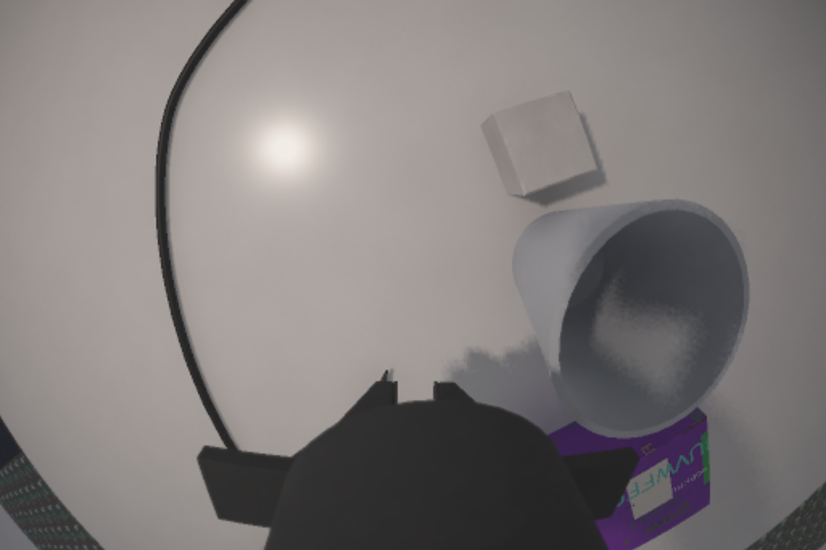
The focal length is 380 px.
- Sighting down the gripper, is the surface at (548, 182) within 4.9 centimetres of that line? Yes or no?
- no
- Is the gap between the fingertips and the cube near (538, 143) smaller than 7 centimetres? Yes or no?
- no
- So how far away from us is the cup near (633, 309) in this picture, in cm?
- about 15.6 centimetres
- Find: distance between gripper tips and the surface at (599, 193). Measure in cm.
- about 14.1 centimetres
- find the forward offset of the surface at (548, 182) from the fingertips along the approach axis
Measure in cm.
- about 3.7 centimetres
- Left or right: which way must the jaws travel to line up with the cup near (633, 309)?
- right
- How far must the end effector travel sideways and vertically to aim directly at the surface at (818, 198), in cm?
- right: 32.1 centimetres, then up: 9.2 centimetres
